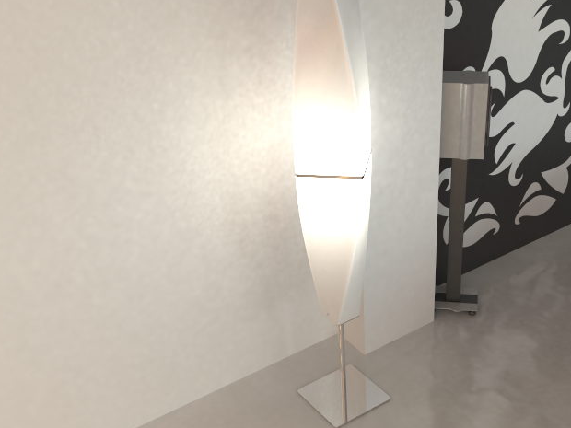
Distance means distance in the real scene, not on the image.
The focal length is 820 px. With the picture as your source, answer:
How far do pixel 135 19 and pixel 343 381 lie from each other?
159 cm

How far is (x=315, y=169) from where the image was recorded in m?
2.70

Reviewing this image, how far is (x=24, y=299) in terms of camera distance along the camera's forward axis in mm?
2750

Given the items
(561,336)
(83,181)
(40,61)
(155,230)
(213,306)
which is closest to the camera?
(40,61)

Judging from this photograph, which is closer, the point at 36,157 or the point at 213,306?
the point at 36,157

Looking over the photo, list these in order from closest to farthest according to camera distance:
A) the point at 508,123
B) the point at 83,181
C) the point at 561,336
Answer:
the point at 83,181 < the point at 561,336 < the point at 508,123

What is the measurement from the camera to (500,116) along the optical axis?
3.72 m

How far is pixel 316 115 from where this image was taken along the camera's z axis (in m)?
2.61

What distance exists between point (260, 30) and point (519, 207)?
1843 mm

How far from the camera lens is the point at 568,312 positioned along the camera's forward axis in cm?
368

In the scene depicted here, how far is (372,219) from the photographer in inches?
127

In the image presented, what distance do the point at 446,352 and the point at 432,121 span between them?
101cm

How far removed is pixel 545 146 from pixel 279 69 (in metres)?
1.67

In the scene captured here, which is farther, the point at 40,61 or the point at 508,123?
the point at 508,123

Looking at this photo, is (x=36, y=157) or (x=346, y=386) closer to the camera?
(x=36, y=157)

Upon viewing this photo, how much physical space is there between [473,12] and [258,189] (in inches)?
46.3

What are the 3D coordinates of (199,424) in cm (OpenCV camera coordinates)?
(-34, 84, 321)

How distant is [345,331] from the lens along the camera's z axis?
3.60 meters

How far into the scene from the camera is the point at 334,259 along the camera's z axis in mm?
2877

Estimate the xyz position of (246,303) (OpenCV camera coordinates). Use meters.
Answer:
(-0.16, 0.36, 3.30)

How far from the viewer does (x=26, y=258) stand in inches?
106

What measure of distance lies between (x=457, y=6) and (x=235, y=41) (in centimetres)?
102

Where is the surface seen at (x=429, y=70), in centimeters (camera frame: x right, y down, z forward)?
(54, -54, 309)
